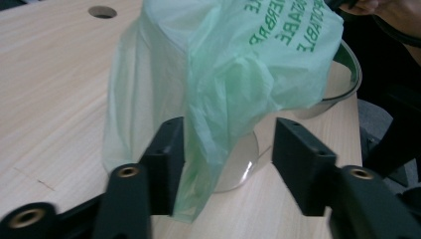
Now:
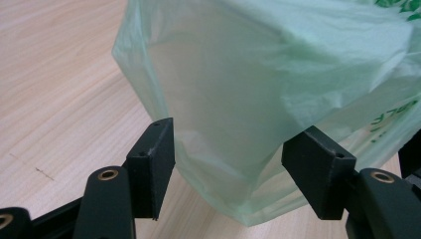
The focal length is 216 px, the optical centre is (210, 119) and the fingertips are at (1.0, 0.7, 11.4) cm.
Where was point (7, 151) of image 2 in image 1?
[11, 166]
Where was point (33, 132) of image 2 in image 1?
[34, 148]
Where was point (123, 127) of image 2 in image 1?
[116, 142]
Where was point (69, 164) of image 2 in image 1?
[67, 176]
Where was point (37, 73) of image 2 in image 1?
[37, 93]
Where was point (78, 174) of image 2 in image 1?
[76, 185]
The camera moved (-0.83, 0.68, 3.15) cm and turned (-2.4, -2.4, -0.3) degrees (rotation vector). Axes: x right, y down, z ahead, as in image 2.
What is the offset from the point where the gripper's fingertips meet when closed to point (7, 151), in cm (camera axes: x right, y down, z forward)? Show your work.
In image 1: (11, 166)
Lens distortion: small
Corrected for the turn = (11, 166) rotated by (2.4, 2.4, 0.3) degrees = (28, 154)
Shift in x = 28 - 7 = 21 px
Pixels from centre = 28 - 210 = -182 px
Depth = (focal length · move right - pixels from centre · move ahead) / shift = (216 · (-0.83) - (-182) · 3.15) / 21 = (-179.28 - (-573.3)) / 21 = 394.02 / 21 = 18.8 cm
Right of the camera = (x - centre x) · depth / focal length = (7 - 210) · 18.8 / 216 = -17.7 cm
Down from the camera = (y - centre y) · depth / focal length = (151 - 119) · 18.8 / 216 = 2.8 cm
Offset = (right, down, depth) - fingertips = (-17.7, 2.8, 18.8) - (1.0, 0.7, 11.4) = (-18.7, 2.1, 7.4) cm
If I closed now, would that point be between the fingertips? no
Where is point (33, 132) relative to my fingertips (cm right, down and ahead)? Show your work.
In image 1: (34, 148)
Lens distortion: small
Corrected for the turn = (34, 148) rotated by (2.4, 2.4, 0.3) degrees = (49, 137)
Shift in x = 49 - 33 = 16 px
Pixels from centre = 49 - 210 = -161 px
Depth = (focal length · move right - pixels from centre · move ahead) / shift = (216 · (-0.83) - (-161) · 3.15) / 16 = (-179.28 - (-507.15)) / 16 = 327.87 / 16 = 20.5 cm
Right of the camera ≈ -17.0 cm
Down from the camera ≈ 1.3 cm
Offset = (right, down, depth) - fingertips = (-17.0, 1.3, 20.5) - (1.0, 0.7, 11.4) = (-18.0, 0.6, 9.1) cm
If I closed now, would that point be between the fingertips? no
